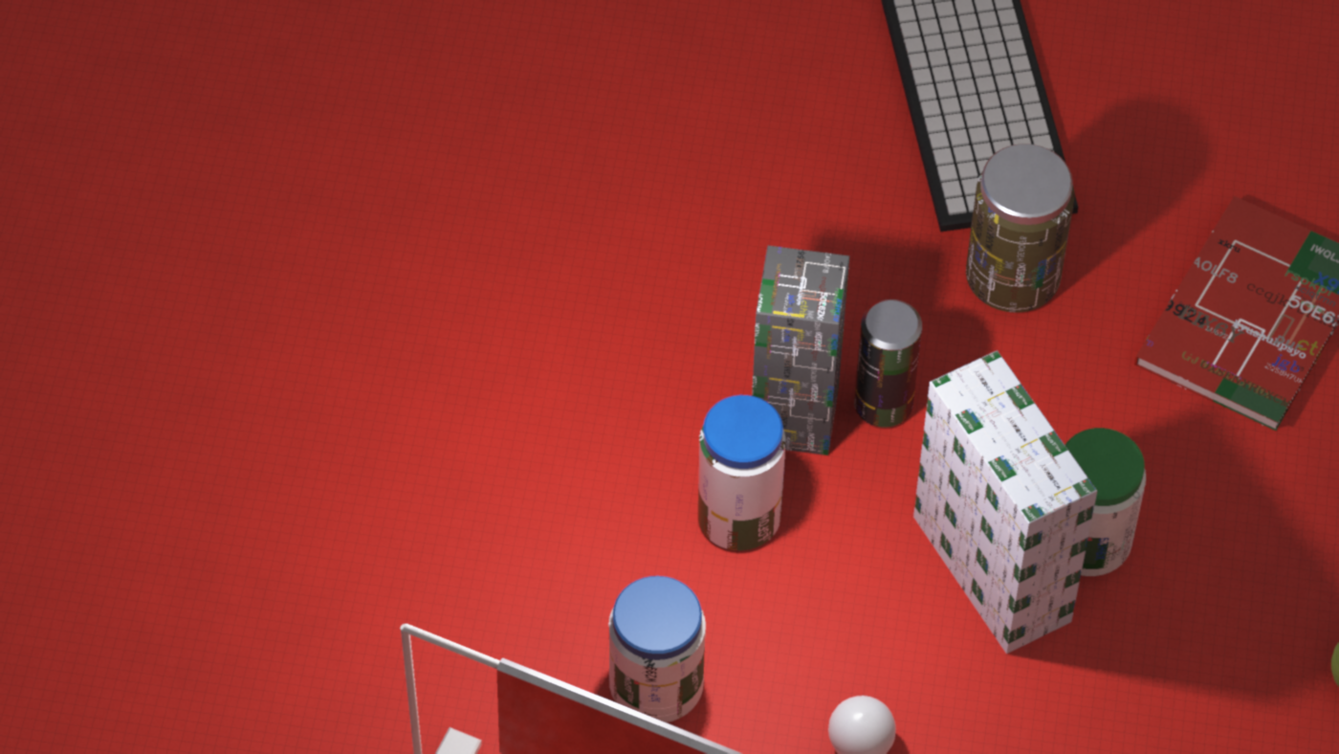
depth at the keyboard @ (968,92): 3.6 m.
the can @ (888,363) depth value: 3.3 m.
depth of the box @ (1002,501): 3.1 m.
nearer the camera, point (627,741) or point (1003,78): Point (627,741).
